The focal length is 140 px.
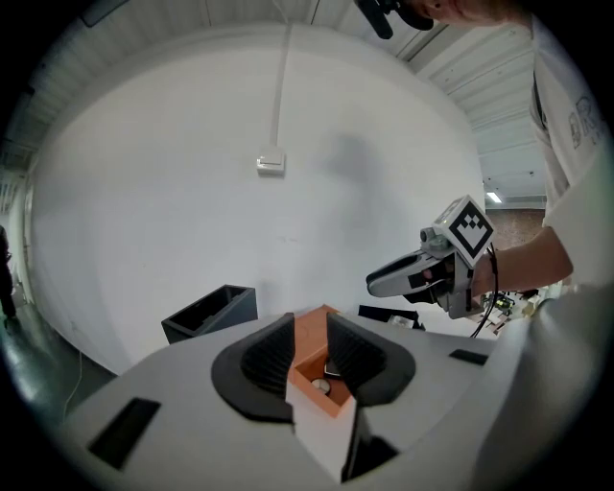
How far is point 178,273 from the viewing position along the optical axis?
0.413 m

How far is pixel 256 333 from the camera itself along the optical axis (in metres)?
0.076

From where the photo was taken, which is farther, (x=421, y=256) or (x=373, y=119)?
(x=373, y=119)

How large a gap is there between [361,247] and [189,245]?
63.0 cm

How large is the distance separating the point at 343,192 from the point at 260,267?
0.403 meters

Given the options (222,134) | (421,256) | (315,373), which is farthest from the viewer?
(222,134)

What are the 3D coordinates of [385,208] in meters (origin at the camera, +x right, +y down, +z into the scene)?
(0.318, -0.148, 0.551)

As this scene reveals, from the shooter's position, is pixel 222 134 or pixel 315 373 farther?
pixel 222 134

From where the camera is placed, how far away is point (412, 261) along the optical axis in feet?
0.696

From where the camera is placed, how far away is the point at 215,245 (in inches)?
17.23

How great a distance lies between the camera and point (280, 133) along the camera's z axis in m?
0.442

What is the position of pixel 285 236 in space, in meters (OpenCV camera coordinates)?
(-0.078, -0.027, 0.487)

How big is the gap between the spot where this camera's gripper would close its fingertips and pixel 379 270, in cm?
18.1

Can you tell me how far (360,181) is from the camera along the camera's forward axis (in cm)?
51.8

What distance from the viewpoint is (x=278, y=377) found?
79 mm

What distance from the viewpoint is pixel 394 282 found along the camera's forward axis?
16.3 cm

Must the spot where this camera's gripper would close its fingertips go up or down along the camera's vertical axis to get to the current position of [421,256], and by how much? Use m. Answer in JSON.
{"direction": "up", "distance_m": 0.035}

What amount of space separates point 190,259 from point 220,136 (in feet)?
1.470

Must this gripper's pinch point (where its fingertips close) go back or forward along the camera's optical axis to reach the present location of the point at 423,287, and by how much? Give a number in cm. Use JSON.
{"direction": "forward", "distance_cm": 3.7}

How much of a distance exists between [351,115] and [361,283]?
717 millimetres

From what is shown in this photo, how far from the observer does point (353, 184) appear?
51.5 centimetres

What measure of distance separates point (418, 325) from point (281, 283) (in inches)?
20.46

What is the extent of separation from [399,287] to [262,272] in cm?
42.4

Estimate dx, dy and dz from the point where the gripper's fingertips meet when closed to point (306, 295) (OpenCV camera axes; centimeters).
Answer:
(-1.5, 14.1, 41.4)

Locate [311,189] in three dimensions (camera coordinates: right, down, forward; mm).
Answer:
(10, -192, 487)

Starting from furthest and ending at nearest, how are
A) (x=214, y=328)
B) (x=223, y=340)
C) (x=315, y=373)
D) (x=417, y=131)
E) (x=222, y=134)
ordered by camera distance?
(x=417, y=131) → (x=222, y=134) → (x=315, y=373) → (x=214, y=328) → (x=223, y=340)
